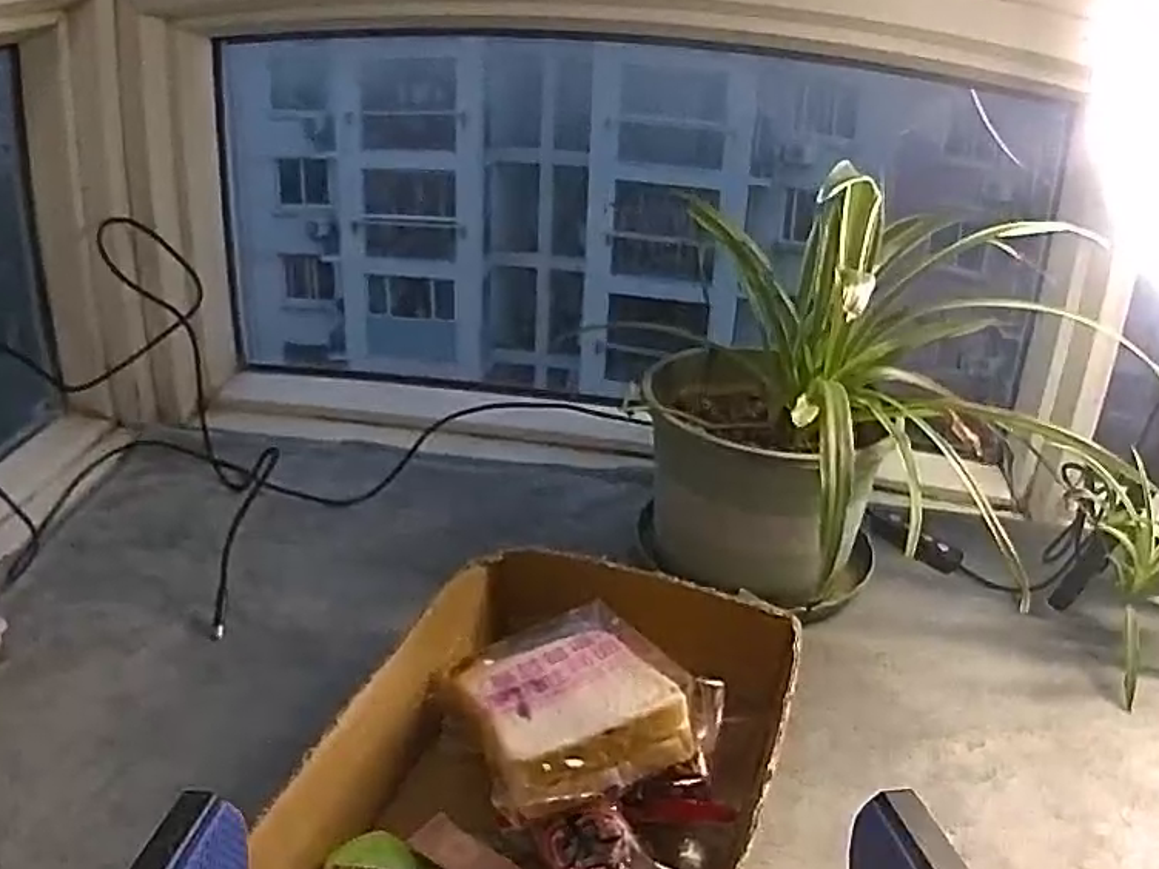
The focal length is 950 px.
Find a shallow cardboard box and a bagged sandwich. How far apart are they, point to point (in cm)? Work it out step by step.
Shallow cardboard box: pixel (333, 755), depth ≈ 38.0 cm
Bagged sandwich: pixel (575, 706), depth ≈ 38.8 cm
Difference in the image plane ≈ 10.2 cm
Depth difference = 38.8 - 38.0 = 0.8 cm
Straight-line distance = sqrt(difference in the image plane^2 + depth difference^2) = sqrt(10.2^2 + 0.8^2) = 10.2 cm
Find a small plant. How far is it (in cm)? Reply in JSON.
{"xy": [1145, 560], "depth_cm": 48.7}
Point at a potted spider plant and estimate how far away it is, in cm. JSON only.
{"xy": [768, 483], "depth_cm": 49.8}
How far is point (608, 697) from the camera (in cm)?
38.8
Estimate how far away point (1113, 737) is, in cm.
47.0
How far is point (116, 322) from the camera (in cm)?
68.4
